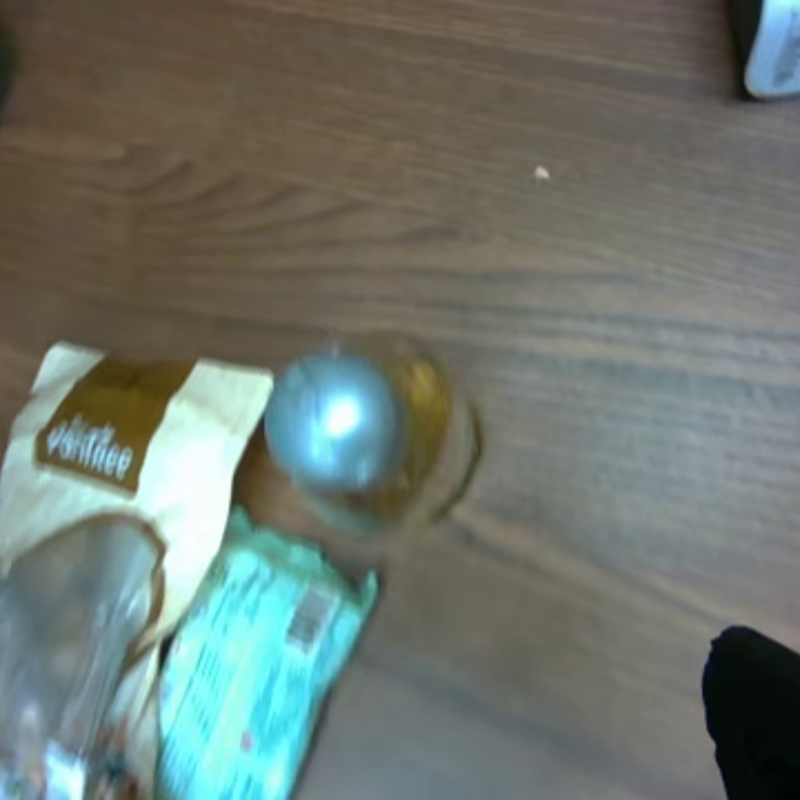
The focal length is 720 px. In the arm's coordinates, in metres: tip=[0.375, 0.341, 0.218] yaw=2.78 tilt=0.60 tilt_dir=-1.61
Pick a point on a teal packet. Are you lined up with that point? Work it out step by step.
Teal packet: at (270, 630)
Where the gripper would land, going straight down: (472, 547)
Offset right in the picture ≈ -0.083 m
Offset up in the picture ≈ -0.034 m
Picture right, in the arm's axes = (cos(yaw), sin(yaw)) = (cos(2.78), sin(2.78)) = (-0.935, 0.354)
Picture up, in the arm's axes = (-sin(yaw), cos(yaw)) = (-0.354, -0.935)
Move = offset right · picture right + offset up · picture up = -0.083 · (-0.935, 0.354) + (-0.034) · (-0.354, -0.935) = (0.090, 0.002) m
Goal = tip + move = (0.375, 0.341) + (0.090, 0.002) = (0.465, 0.343) m
Distance to move = √(0.090² + 0.002²) = 0.090 m
Lined up (within 0.02 m)? 0.090 ≥ 0.02, so no
